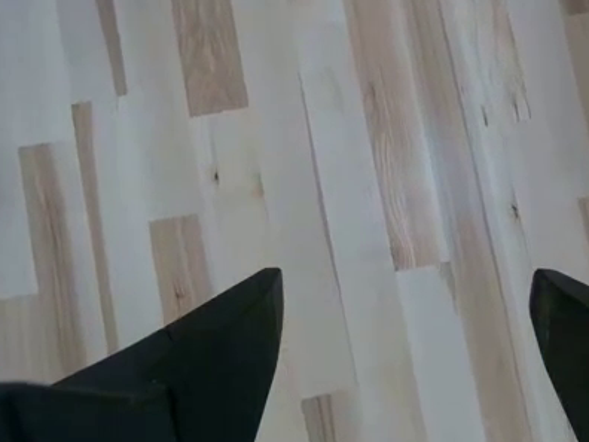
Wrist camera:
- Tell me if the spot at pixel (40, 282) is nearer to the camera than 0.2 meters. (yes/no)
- no
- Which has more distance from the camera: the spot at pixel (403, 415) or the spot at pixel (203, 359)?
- The spot at pixel (403, 415), it's more distant.
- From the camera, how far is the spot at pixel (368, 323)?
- I'd estimate 0.363 meters.
